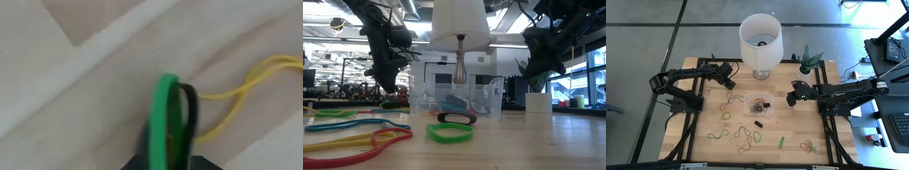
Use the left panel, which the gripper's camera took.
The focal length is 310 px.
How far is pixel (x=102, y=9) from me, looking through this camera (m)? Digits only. 0.159
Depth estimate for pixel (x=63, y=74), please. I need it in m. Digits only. 0.154
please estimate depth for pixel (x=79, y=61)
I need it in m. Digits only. 0.156
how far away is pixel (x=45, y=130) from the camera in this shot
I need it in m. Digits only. 0.151
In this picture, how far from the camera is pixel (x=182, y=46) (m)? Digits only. 0.163
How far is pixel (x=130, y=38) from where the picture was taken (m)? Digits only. 0.160
